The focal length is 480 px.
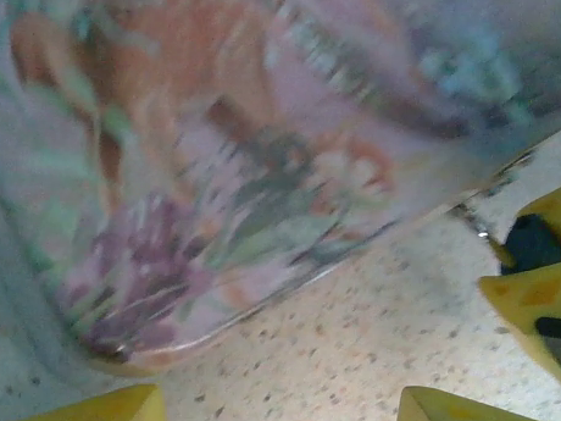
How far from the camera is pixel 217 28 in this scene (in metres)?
0.11

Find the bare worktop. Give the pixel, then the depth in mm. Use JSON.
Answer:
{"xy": [311, 359], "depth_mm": 169}

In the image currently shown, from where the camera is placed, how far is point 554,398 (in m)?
0.22

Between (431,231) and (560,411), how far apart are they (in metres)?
0.10

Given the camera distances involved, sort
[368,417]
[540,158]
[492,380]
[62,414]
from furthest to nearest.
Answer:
[540,158]
[492,380]
[368,417]
[62,414]

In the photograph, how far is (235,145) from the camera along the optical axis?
0.345ft

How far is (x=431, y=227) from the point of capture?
0.22m

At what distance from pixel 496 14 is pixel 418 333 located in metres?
0.12

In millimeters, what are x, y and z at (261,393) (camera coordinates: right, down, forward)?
(-6, 61, 156)

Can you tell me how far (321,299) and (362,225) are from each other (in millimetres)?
78

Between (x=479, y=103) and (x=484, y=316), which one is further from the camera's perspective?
(x=484, y=316)

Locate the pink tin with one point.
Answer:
[250,127]

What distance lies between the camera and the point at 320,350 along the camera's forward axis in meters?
0.17

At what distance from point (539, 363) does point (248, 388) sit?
9.1 centimetres

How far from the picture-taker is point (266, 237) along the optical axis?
0.10 meters

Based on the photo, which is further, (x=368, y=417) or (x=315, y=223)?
(x=368, y=417)

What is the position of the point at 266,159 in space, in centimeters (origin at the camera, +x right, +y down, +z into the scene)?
(-0.3, -1.1, 10.7)

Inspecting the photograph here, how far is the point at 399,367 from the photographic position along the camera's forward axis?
185 millimetres

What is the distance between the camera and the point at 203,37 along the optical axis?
4.26 inches
